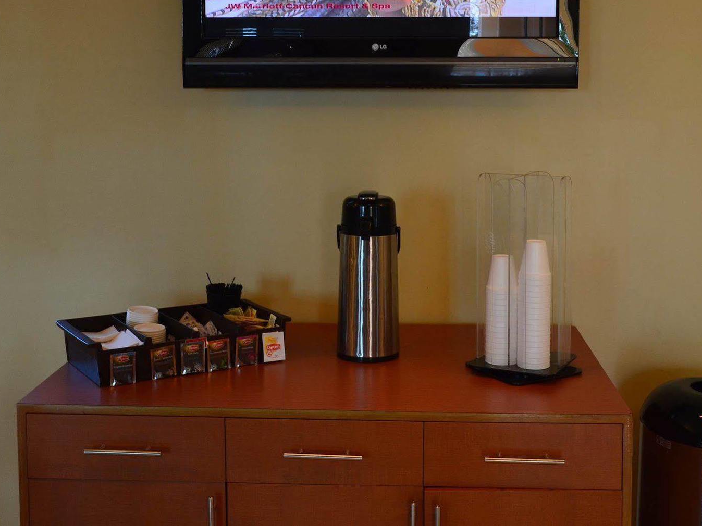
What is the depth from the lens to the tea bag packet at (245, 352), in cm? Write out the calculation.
Edge pixels: (246, 334), (246, 365)
Real span across the line of sight: about 7.4 cm
Span in pixels = 365 - 334 = 31 px
Focal length: about 790 px
Depth = focal length * real span / span in pixels = 790 * 7.4 / 31 = 188.6 cm
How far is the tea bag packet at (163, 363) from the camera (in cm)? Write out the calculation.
Edge pixels: (163, 343), (163, 378)
Real span across the line of sight: about 7.9 cm
Span in pixels = 378 - 343 = 35 px
Depth = focal length * real span / span in pixels = 790 * 7.9 / 35 = 178.3 cm
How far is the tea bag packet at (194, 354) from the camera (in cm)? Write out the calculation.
Edge pixels: (192, 338), (192, 374)
Real span across the line of sight: about 8.3 cm
Span in pixels = 374 - 338 = 36 px
Depth = focal length * real span / span in pixels = 790 * 8.3 / 36 = 182.1 cm
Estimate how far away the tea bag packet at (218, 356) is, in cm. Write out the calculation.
Edge pixels: (218, 337), (218, 370)
Real span across the line of sight: about 7.7 cm
Span in pixels = 370 - 337 = 33 px
Depth = focal length * real span / span in pixels = 790 * 7.7 / 33 = 184.3 cm
